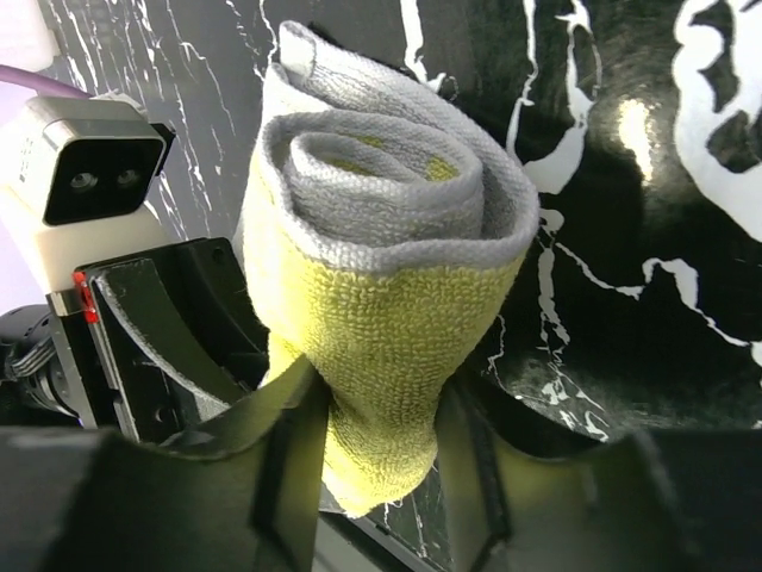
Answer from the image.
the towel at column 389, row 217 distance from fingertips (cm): 6.4
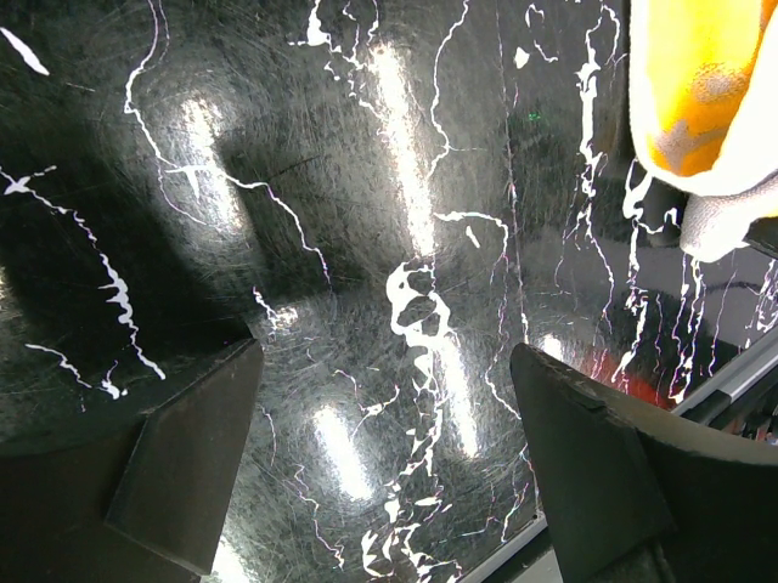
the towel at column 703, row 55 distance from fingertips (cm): 19.0
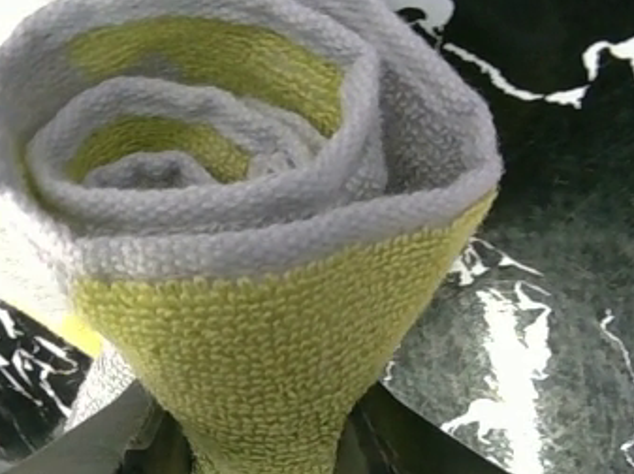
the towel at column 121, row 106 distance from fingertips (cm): 6.1
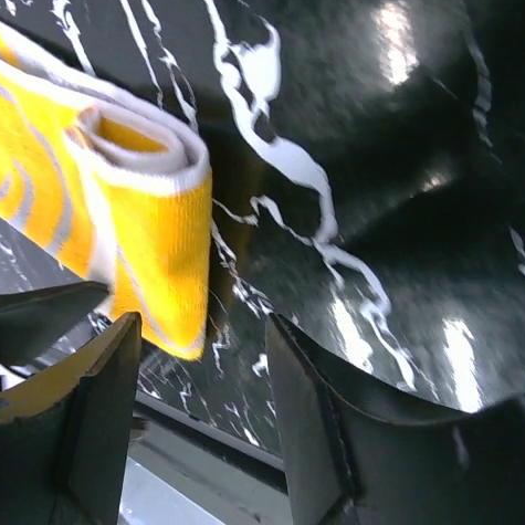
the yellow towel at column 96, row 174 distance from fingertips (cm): 6.1
